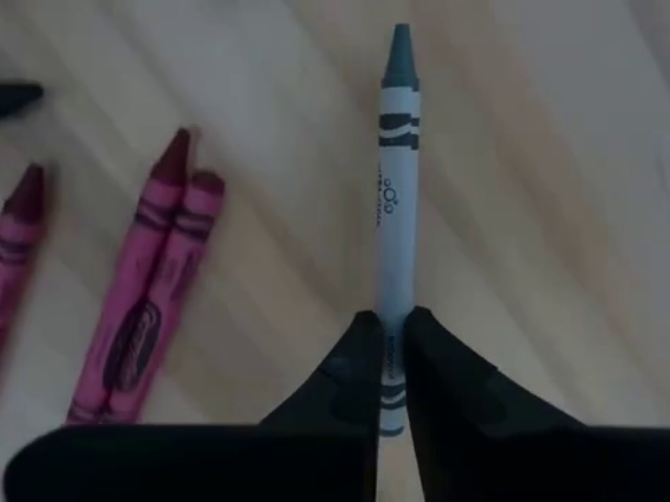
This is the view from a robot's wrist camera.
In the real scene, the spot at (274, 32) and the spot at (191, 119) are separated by 27 mm, point to point.
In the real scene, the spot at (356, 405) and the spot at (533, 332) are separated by 75 mm, point to point.
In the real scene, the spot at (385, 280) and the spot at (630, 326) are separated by 71 mm, point to point.
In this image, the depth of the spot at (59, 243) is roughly 115 mm.
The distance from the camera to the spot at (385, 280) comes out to 98 mm.
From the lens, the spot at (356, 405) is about 63 mm away.
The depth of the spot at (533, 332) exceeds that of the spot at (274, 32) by 21 mm.
